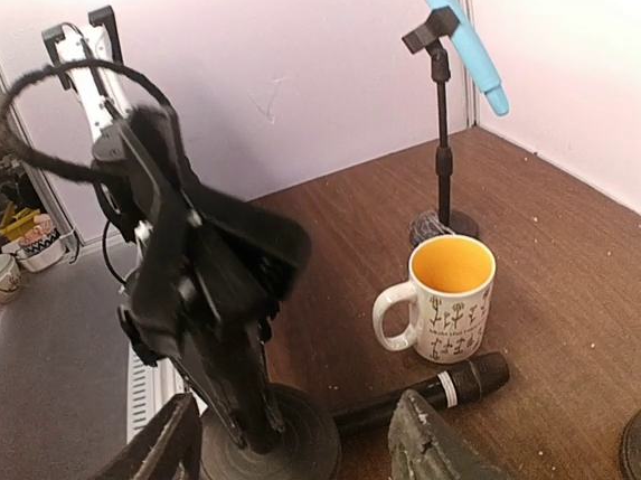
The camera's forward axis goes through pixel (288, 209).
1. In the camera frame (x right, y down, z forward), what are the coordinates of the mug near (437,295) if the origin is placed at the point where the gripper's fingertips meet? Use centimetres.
(13.2, 2.4, 22.5)
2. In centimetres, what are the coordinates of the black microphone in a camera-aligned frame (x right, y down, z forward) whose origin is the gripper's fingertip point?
(18.0, 10.7, 21.8)
